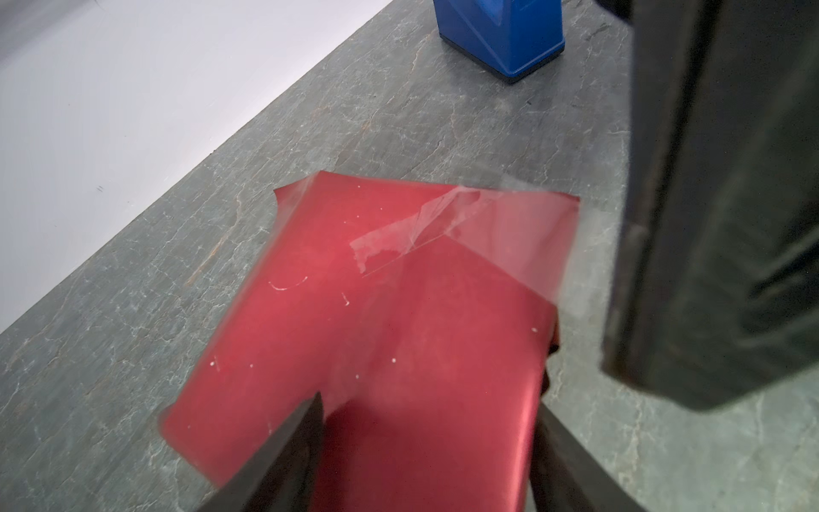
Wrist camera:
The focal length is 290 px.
**Determine the left-right offset of the shiny red-maroon wrapping paper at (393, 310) from the fingertips. Answer in a sentence.**
The left/right gap between the gripper fingers and the shiny red-maroon wrapping paper measures 0.7 cm left.

**how far till the fingertips are even with the shiny red-maroon wrapping paper
Answer in a sentence.**
Measured along the approach axis, the fingertips are short of the shiny red-maroon wrapping paper by 2.6 cm.

